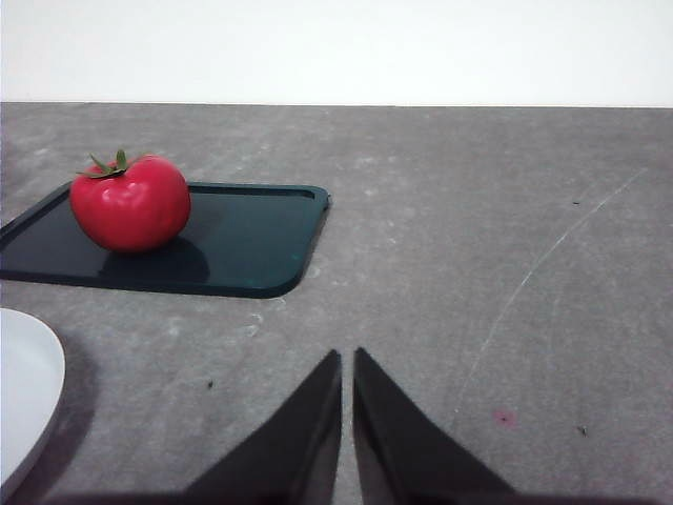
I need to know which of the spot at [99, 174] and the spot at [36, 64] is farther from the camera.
The spot at [36, 64].
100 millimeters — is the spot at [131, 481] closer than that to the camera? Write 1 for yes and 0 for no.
0
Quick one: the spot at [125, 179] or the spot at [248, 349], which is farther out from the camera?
The spot at [125, 179].
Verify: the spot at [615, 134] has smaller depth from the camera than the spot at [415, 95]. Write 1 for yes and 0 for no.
1
